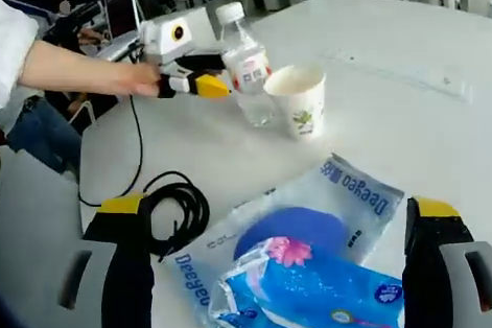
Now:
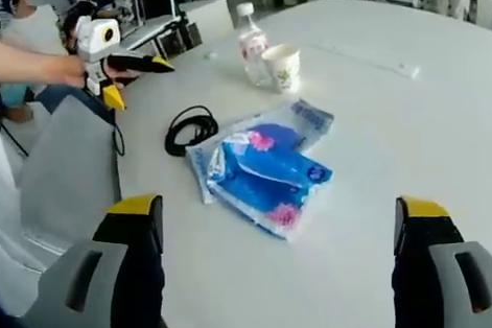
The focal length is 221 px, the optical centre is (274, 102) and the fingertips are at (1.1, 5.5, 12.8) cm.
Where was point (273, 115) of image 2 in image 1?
[296, 189]
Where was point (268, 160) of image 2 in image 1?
[309, 284]
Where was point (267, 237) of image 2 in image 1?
out of view
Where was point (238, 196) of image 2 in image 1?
out of view
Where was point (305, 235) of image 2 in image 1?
out of view
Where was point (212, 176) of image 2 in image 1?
[219, 316]
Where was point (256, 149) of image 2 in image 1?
[283, 265]
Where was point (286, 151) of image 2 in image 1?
[334, 263]
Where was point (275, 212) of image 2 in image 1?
out of view
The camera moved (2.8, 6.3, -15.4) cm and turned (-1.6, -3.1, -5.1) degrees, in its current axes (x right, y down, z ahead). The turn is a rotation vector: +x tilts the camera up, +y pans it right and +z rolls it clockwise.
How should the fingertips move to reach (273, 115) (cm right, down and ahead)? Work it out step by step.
Match in image 1: (296, 189)
Lens distortion: small
Corrected for the turn = (296, 189) rotated by (1.6, 3.1, 5.1) degrees = (300, 185)
Disparity in y = 185 - 115 = 70 px
Pixels from centre = 185 - 102 = 83 px
Depth = (focal length * move down - pixels from centre * move ahead) / disparity = (221 * 6.3 - 83 * (-15.4)) / 70 = (1392.3 - (-1278.2)) / 70 = 2670.5 / 70 = 38.1 cm
Right of the camera = (x - centre x) * depth / focal length = (273 - 274) * 38.1 / 221 = -0.2 cm
Down from the camera = (y - centre y) * depth / focal length = (115 - 102) * 38.1 / 221 = 2.2 cm
Offset = (right, down, depth) - fingertips = (-0.2, 2.2, 38.1) - (1.1, 5.5, 12.8) = (-1.3, -3.3, 25.3) cm
Would closing now pinch that exact spot? no
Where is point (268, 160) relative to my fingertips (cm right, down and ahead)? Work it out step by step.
Match in image 1: (309, 284)
Lens distortion: too large to triangulate
Depth ≈ 27.9 cm
Right of the camera ≈ -0.7 cm
Down from the camera ≈ 7.5 cm
Offset = (right, down, depth) - fingertips = (-0.7, 7.5, 27.9) - (1.1, 5.5, 12.8) = (-1.8, 2.0, 15.1) cm
Would closing now pinch that exact spot? no
